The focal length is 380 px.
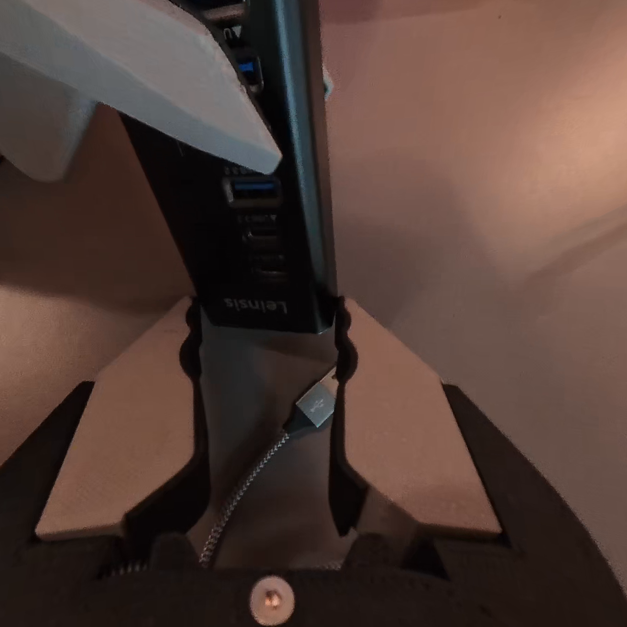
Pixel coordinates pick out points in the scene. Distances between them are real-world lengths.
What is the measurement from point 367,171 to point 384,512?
17.0 centimetres

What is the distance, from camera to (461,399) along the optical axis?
0.092 meters

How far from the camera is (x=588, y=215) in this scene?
0.225 meters

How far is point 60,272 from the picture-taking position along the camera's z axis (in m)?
0.148

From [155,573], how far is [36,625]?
0.047 ft

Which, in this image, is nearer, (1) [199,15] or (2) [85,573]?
(2) [85,573]

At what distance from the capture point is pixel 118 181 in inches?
6.52

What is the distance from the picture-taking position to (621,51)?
26.8cm

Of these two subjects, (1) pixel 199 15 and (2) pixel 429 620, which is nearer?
(2) pixel 429 620

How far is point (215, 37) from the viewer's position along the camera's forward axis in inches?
2.94

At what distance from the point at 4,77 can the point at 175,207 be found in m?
0.045

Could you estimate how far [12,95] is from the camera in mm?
84

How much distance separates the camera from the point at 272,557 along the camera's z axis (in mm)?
139

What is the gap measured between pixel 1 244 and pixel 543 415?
245 mm

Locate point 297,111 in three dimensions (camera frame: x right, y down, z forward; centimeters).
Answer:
(-0.4, -4.4, 8.7)

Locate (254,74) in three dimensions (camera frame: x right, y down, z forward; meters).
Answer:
(-0.013, -0.049, 0.082)

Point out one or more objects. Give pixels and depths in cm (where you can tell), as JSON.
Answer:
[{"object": "braided cable", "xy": [243, 488]}, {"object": "silver USB plug", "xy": [315, 409], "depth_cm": 15.2}]
